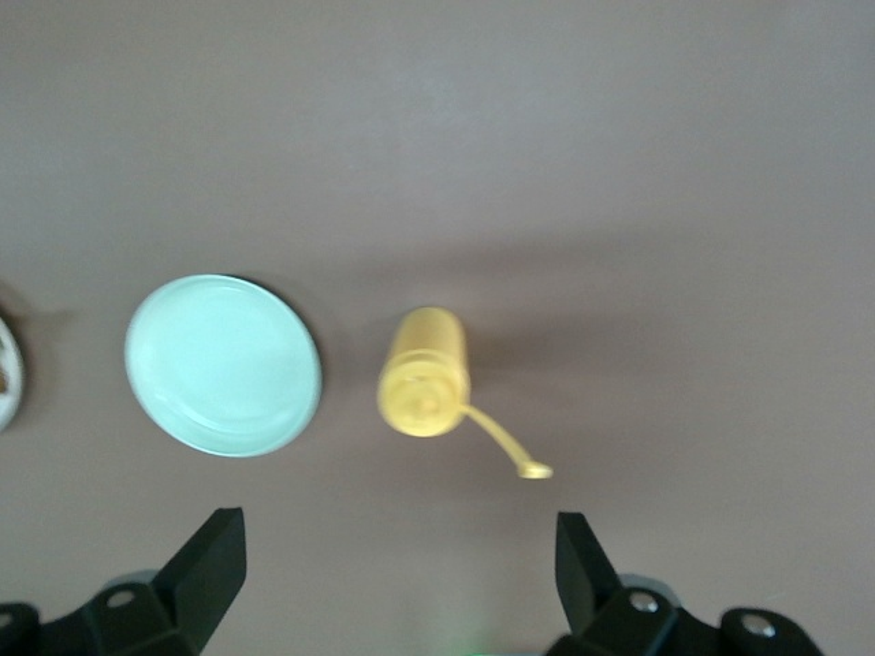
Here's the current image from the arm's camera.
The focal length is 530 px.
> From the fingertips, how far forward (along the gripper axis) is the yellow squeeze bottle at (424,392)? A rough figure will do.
22 centimeters
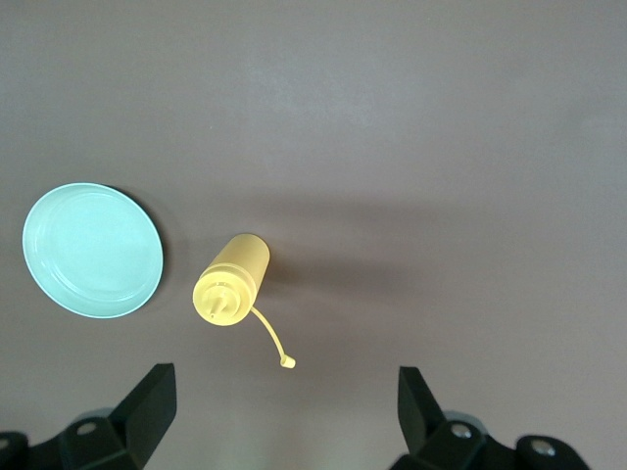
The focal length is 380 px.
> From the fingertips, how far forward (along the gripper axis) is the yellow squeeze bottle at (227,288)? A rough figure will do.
22 centimeters
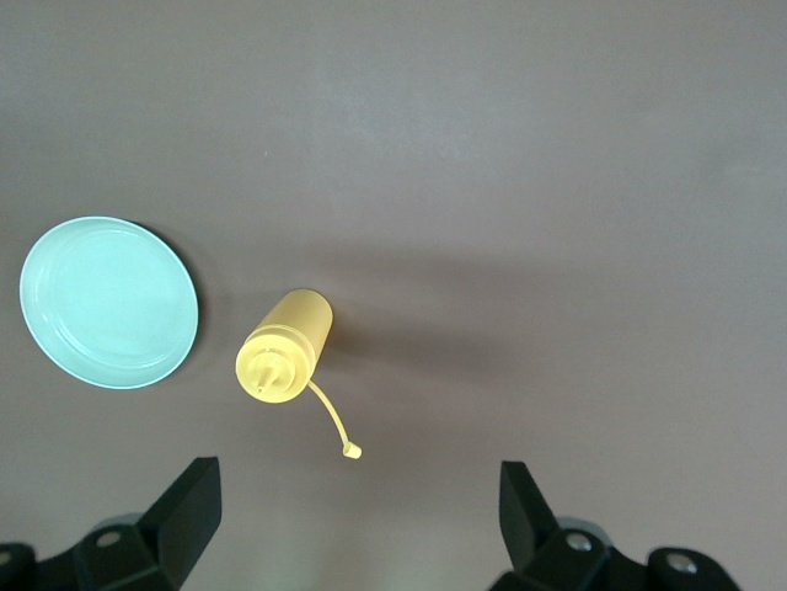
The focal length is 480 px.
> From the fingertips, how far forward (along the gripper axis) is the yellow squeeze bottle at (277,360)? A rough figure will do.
22 centimeters
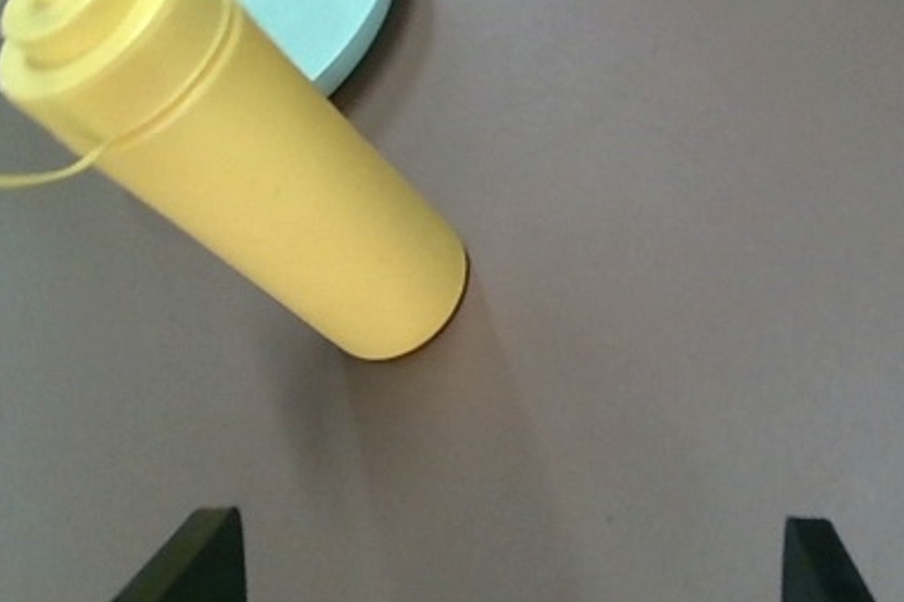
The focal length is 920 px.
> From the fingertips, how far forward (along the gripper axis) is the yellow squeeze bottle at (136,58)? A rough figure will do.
8 centimeters
